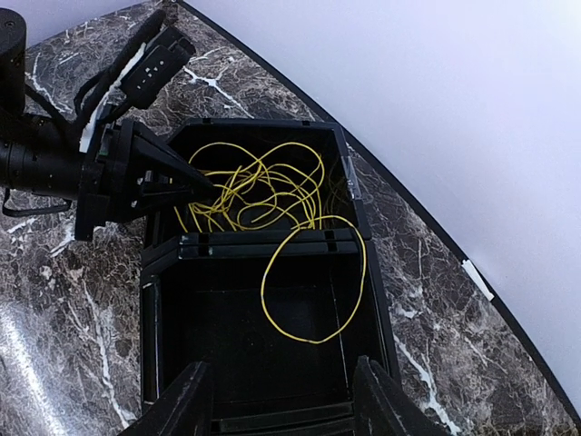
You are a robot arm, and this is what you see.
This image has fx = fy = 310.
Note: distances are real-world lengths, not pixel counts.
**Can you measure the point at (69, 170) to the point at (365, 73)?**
0.332m

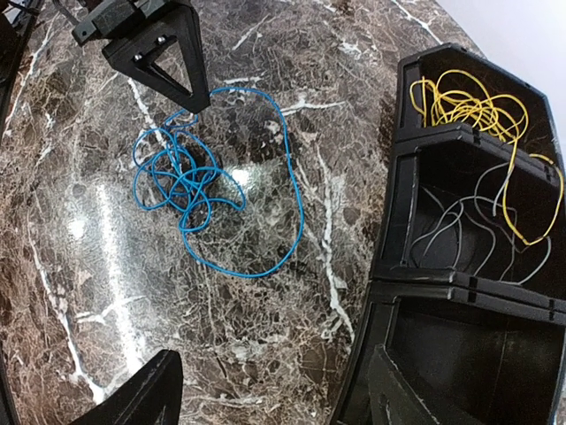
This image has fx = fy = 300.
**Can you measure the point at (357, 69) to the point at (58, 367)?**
0.434m

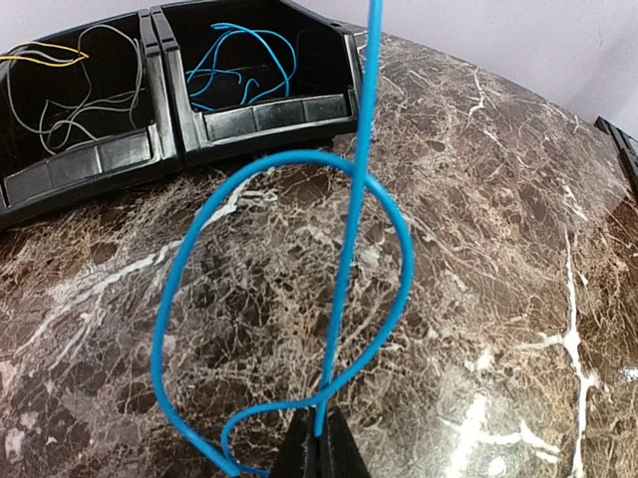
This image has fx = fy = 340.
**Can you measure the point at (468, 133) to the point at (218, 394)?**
0.283m

